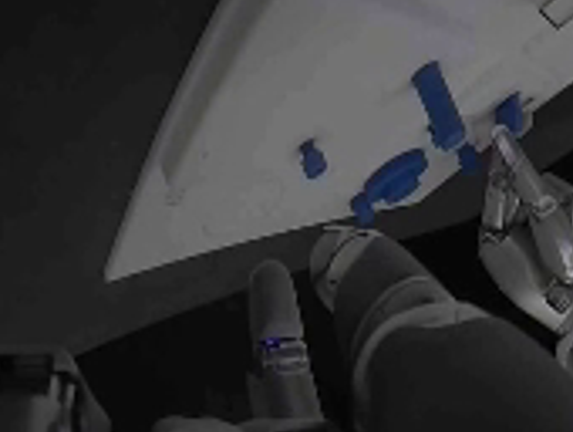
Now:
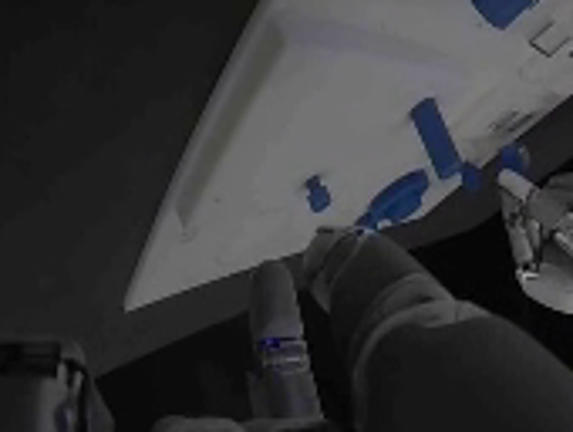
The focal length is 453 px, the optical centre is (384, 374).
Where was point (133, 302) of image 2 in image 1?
[115, 270]
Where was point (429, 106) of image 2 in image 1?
[433, 71]
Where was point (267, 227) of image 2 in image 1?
[258, 197]
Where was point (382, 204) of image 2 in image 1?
[379, 182]
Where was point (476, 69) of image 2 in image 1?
[482, 38]
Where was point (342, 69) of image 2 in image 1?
[343, 15]
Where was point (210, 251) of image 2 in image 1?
[197, 220]
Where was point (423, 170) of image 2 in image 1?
[421, 148]
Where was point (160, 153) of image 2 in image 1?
[144, 102]
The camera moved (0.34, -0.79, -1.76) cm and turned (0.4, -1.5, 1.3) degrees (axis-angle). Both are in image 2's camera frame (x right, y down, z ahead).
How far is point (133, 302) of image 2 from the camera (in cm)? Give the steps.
Match in image 1: (115, 270)
Lens distortion: too large to triangulate
Depth by eye ≈ 29.5 cm
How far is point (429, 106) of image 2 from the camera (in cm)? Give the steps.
Match in image 1: (433, 71)
Lens distortion: too large to triangulate
Depth by eye ≈ 24.3 cm
